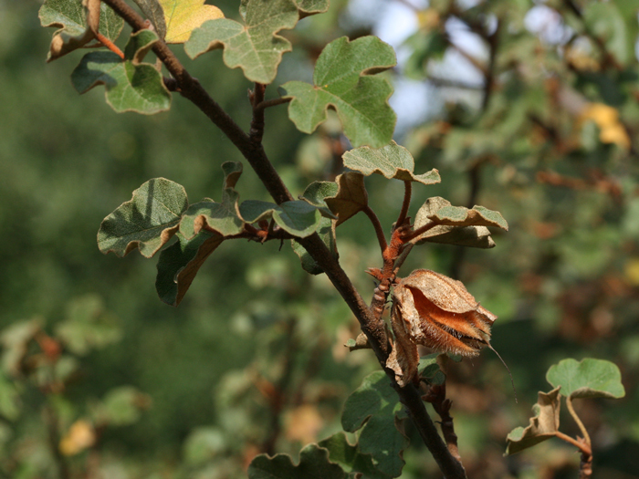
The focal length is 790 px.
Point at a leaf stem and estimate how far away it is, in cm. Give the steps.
Location: (578, 421)
Edge pixels: (566, 396), (591, 446)
Span in the image = √((591 - 566)² + (446 - 396)²) = 56 px
Physical span ≈ 1.9 cm
Depth = focal length · physical span / span in the image = 790 · 1.9 / 56 = 26.8 cm
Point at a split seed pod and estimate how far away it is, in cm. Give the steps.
Location: (434, 321)
Edge pixels: (386, 362), (474, 298)
Span in the image = √((474 - 386)² + (362 - 298)²) = 109 px
Physical span ≈ 3.2 cm
Depth = focal length · physical span / span in the image = 790 · 3.2 / 109 = 23.2 cm
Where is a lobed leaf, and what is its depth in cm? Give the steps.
Location: (348, 91)
Edge pixels: (299, 130), (394, 54)
Span in the image = √((394 - 299)² + (130 - 54)²) = 122 px
Physical span ≈ 3.2 cm
Depth = focal length · physical span / span in the image = 790 · 3.2 / 122 = 20.7 cm
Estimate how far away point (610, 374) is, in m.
0.270
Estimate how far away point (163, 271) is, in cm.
23.6
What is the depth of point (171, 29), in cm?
22.3
